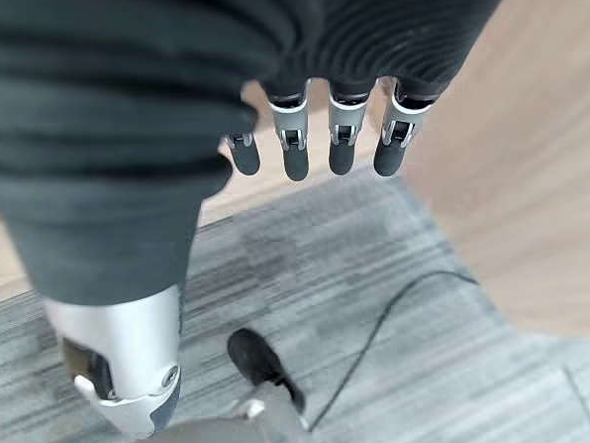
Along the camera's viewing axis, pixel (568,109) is thirty-three centimetres out.
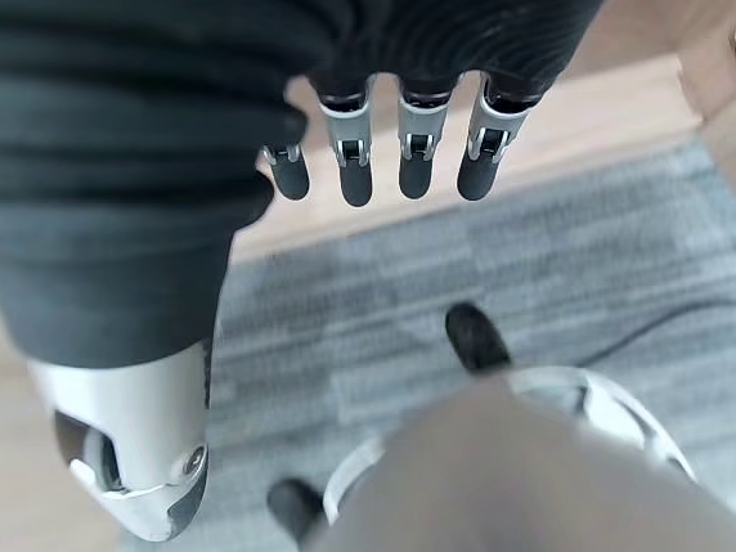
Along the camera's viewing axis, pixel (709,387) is fifty-seven centimetres out.
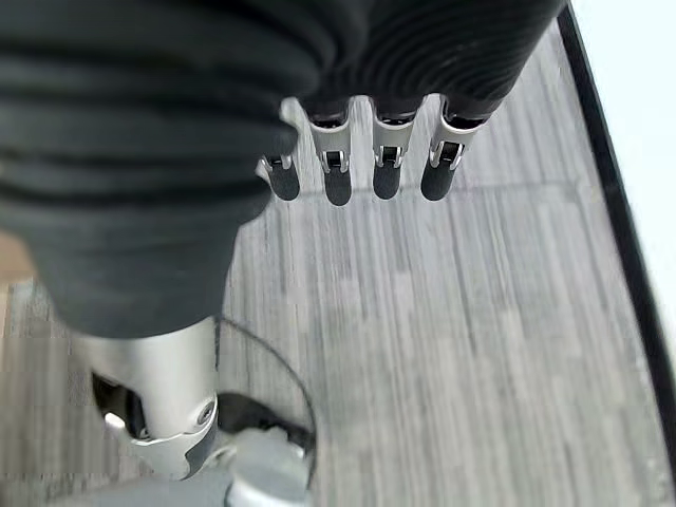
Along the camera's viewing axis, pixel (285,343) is sixty centimetres out.
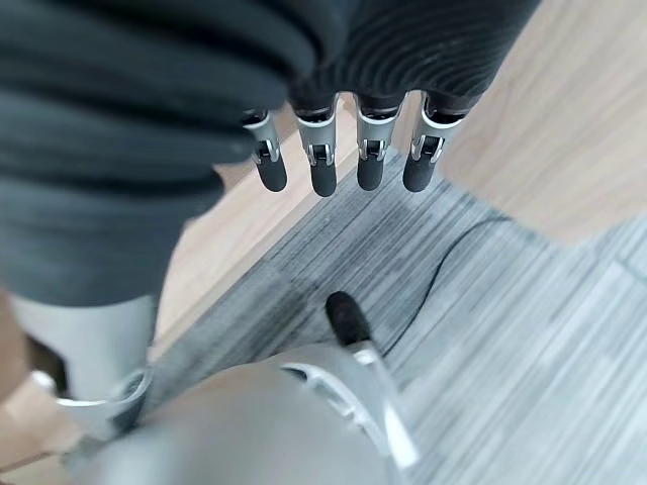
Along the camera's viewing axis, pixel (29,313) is seven centimetres out.
